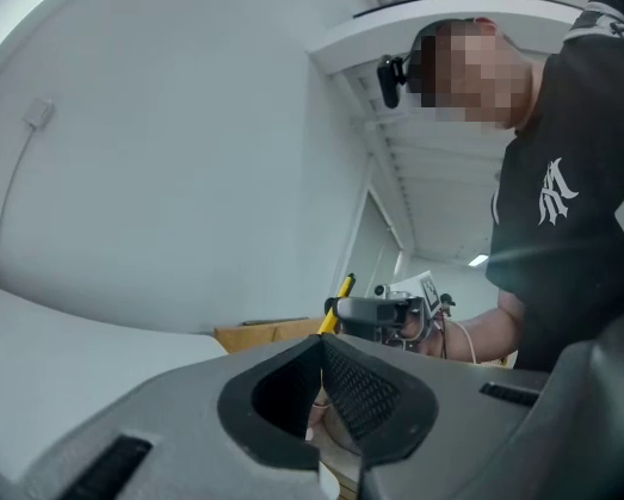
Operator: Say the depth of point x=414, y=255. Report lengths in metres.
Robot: 4.92 metres.
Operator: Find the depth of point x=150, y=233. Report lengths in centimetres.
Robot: 53 centimetres.
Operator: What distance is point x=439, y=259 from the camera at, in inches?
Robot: 174 inches.
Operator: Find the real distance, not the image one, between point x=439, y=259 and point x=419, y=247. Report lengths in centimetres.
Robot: 70 centimetres.
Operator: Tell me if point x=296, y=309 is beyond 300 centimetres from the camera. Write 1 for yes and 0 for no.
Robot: 0
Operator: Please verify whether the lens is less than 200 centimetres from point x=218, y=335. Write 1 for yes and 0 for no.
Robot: 1
